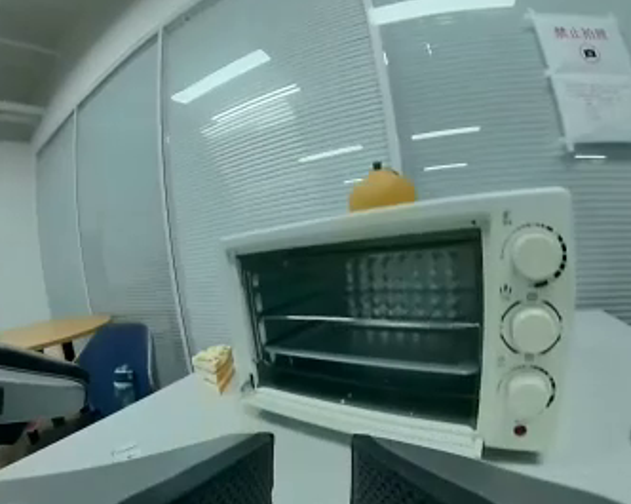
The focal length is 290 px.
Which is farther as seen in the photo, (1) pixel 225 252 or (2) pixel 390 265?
(2) pixel 390 265

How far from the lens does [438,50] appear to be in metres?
0.819

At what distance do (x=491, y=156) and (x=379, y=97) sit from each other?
0.399 metres

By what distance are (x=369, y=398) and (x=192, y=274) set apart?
1128 millimetres

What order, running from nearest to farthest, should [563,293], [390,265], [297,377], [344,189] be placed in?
[563,293], [297,377], [390,265], [344,189]

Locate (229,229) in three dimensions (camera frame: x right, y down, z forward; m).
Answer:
(-0.358, -0.100, 1.168)

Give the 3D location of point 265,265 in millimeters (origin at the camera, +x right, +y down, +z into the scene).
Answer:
(-79, 20, 445)

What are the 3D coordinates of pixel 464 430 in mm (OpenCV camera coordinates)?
(158, 180, 241)

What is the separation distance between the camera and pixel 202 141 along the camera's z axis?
1.213 m

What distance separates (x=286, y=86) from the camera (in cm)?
103.8

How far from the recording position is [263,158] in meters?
1.088

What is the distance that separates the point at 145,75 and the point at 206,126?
0.697 meters

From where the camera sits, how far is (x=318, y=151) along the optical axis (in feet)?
3.264

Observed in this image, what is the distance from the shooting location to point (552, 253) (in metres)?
0.189

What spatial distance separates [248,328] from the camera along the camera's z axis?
0.405 metres

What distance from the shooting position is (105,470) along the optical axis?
56mm

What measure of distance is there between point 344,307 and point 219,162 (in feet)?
2.982

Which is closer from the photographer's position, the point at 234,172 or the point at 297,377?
the point at 297,377

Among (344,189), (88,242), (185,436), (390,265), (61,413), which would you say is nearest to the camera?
(61,413)

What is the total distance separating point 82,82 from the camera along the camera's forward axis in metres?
1.761

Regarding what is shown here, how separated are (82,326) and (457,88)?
6.528 feet

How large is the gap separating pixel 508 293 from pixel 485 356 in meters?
0.063

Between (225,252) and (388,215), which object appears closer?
(388,215)
